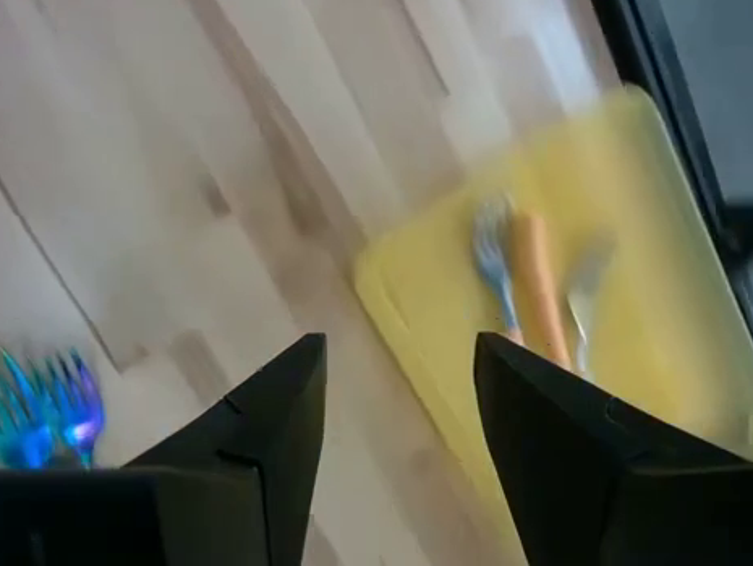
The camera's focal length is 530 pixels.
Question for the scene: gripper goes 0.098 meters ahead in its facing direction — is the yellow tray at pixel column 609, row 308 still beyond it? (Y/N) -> Y.
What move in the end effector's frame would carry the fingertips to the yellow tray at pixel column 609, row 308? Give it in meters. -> Right by 0.158 meters / down by 0.095 meters / forward by 0.235 meters.
